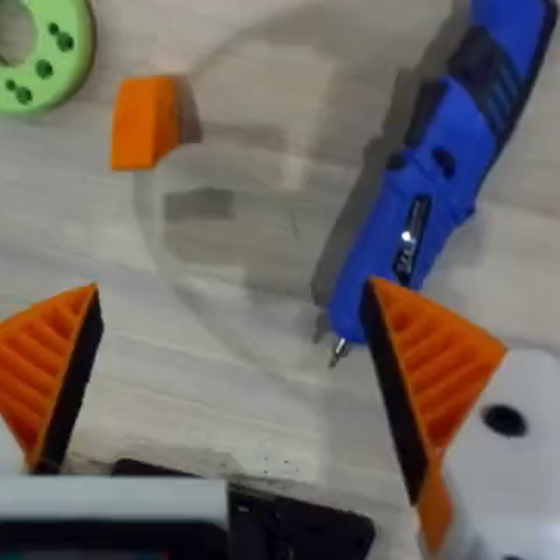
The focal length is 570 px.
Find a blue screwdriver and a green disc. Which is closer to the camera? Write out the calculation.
Blue screwdriver: at (469, 101), depth ≈ 28.7 cm
Green disc: at (22, 87), depth ≈ 32.0 cm
Comparison: 28.7 < 32.0
Closer to the camera: blue screwdriver
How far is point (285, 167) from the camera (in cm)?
34.1
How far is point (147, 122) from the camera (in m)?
0.265
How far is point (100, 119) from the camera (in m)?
0.340
